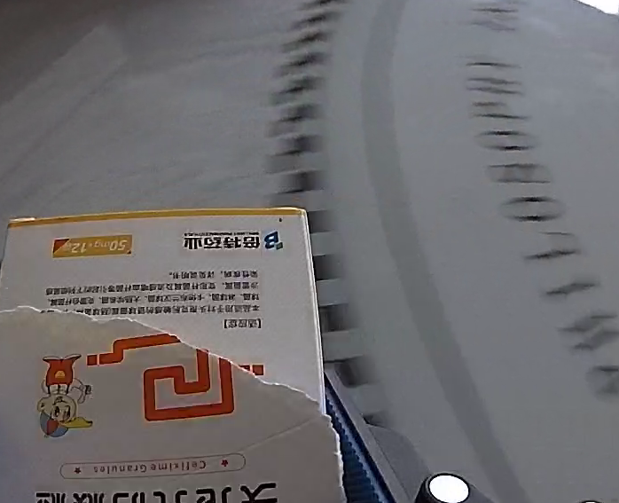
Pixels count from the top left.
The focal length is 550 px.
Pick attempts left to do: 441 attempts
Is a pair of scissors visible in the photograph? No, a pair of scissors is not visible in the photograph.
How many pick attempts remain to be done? There are 441 pick attempts remaining.
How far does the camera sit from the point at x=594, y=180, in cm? about 25.7 centimeters
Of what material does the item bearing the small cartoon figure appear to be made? Thin cardboard
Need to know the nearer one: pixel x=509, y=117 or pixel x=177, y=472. pixel x=177, y=472
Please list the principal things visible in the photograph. Torn medicine box, pale surface with blurred dark markings, blue ridged object, white round object
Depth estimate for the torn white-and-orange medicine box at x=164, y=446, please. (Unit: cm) about 9.1 centimeters
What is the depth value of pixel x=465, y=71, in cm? about 30.2 centimeters
